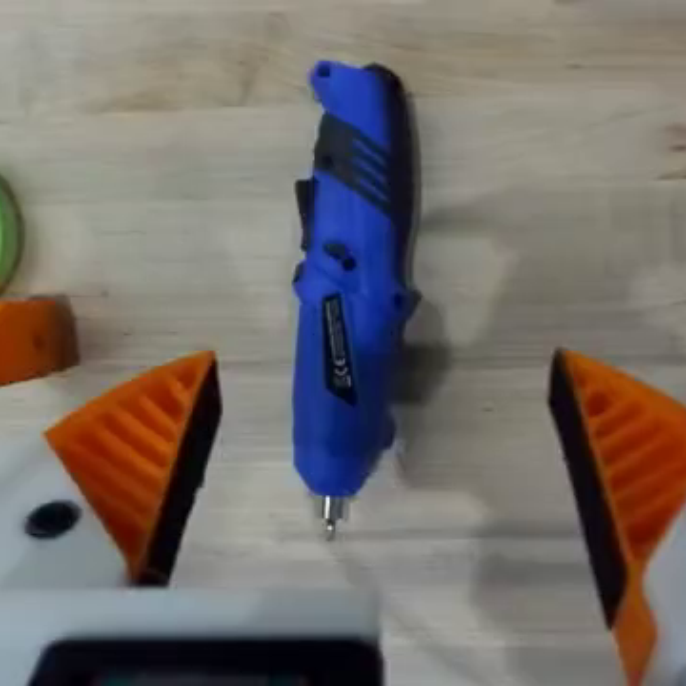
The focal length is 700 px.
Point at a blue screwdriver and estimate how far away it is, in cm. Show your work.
Pixel: (357, 199)
Opposite edges: (356, 67), (356, 492)
Apparent size = 492 - 67 = 425 px
True size ≈ 19.6 cm
Depth = focal length · true size / apparent size = 700 · 19.6 / 425 = 32.3 cm
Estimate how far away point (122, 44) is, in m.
0.36
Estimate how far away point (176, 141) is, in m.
0.36
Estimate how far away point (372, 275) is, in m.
0.32
